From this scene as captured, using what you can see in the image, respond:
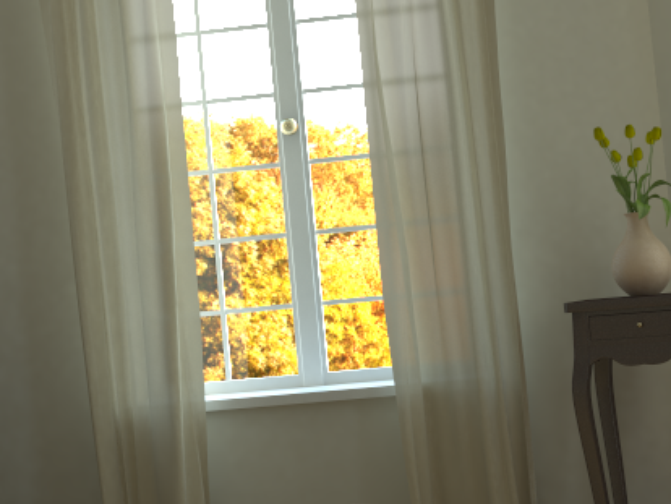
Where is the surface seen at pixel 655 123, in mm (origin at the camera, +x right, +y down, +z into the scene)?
(1204, -482, 5413)

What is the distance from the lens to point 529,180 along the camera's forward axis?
5.46 metres

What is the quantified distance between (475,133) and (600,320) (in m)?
0.83

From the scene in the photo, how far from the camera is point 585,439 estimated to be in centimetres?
503

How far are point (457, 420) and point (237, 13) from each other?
1914 millimetres

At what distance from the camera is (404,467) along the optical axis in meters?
5.49

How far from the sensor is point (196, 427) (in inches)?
213

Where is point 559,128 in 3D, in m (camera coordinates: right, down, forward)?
(0.85, -0.47, 5.45)

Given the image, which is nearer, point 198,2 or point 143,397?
point 143,397

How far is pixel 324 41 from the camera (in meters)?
5.87

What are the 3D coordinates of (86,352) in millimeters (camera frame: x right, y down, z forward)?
(-933, 376, 5387)

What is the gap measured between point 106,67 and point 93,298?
0.89 meters

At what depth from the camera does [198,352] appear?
213 inches

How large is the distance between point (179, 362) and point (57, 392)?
63 cm

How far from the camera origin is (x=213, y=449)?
5.57m

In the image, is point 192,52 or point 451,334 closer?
point 451,334

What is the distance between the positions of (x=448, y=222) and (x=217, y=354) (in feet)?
3.92

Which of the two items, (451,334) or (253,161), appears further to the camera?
(253,161)

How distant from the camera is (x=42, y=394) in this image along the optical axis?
5.64 m

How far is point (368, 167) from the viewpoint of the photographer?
5.84 meters

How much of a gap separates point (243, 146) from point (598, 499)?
2.02 metres
